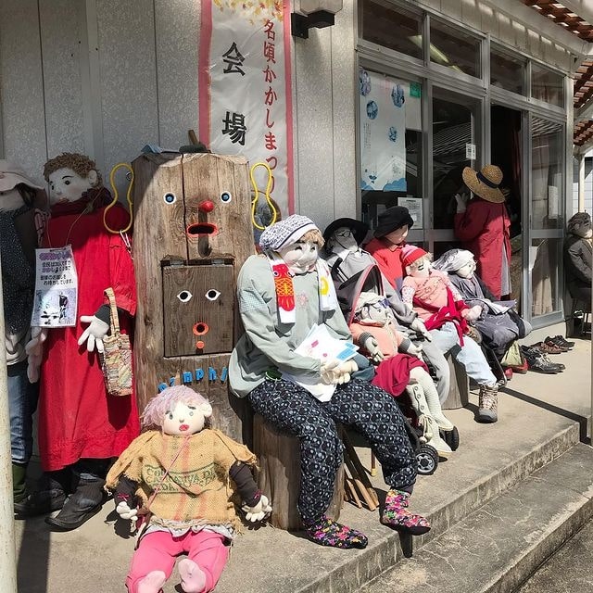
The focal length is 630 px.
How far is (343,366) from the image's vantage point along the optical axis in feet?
10.2

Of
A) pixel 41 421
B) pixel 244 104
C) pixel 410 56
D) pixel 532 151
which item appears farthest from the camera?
pixel 532 151

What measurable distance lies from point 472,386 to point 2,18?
14.7 ft

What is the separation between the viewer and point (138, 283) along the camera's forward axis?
3.15 meters

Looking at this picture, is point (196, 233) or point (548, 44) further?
point (548, 44)

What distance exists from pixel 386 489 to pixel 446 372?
46.6 inches

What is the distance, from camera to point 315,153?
445 centimetres

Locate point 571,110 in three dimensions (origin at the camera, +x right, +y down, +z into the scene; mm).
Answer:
(3523, -2382, 8070)

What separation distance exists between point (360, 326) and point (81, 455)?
5.77ft

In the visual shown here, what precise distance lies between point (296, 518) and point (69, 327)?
141cm

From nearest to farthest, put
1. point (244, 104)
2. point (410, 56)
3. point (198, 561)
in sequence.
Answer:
point (198, 561), point (244, 104), point (410, 56)

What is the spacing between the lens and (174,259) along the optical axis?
10.2 feet

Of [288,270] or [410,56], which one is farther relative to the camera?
[410,56]

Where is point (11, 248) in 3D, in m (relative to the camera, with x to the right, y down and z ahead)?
(-1.38, -0.23, 3.06)

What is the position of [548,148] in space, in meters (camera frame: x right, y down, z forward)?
(3.13, -1.84, 7.84)

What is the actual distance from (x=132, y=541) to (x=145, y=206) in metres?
1.57

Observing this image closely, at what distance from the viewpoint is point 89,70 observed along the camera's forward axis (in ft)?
10.5

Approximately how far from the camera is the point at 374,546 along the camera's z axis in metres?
2.77

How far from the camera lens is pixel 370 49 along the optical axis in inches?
193

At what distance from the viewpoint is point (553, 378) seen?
581 centimetres

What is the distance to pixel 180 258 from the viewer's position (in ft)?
10.2

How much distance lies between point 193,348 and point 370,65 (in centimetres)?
297

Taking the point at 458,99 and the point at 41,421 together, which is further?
the point at 458,99
